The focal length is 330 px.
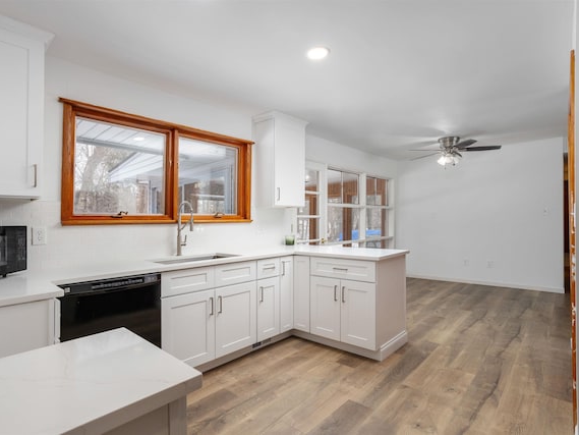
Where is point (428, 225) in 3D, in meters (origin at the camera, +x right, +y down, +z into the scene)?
(2.74, 0.16, 6.61)

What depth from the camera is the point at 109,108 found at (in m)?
2.56

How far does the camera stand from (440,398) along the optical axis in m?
2.30

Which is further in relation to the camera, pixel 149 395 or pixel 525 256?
pixel 525 256

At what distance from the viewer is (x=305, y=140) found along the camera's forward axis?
4.59 meters

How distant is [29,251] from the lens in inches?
84.3

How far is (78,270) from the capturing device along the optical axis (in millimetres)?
2145

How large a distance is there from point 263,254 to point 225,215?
704 millimetres

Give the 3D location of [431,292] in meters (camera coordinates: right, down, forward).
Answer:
(2.28, 1.21, 5.38)

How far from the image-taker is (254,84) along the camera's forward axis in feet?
9.38

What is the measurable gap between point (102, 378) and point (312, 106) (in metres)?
3.22

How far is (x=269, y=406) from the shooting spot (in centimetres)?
214

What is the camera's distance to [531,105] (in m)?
3.59

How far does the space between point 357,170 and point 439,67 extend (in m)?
3.13

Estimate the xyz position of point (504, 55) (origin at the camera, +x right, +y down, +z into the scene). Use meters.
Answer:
(1.56, -1.18, 2.48)

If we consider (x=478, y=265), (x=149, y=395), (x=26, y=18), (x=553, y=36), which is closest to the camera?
(x=149, y=395)

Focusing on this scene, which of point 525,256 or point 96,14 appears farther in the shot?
point 525,256

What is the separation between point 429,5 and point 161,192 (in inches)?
96.3

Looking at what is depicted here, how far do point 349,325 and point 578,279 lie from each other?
1810 millimetres

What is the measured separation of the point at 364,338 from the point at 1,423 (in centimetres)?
271

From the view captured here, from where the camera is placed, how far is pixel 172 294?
2350 mm

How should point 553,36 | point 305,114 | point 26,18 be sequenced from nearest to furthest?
point 26,18, point 553,36, point 305,114

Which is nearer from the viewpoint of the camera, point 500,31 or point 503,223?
point 500,31
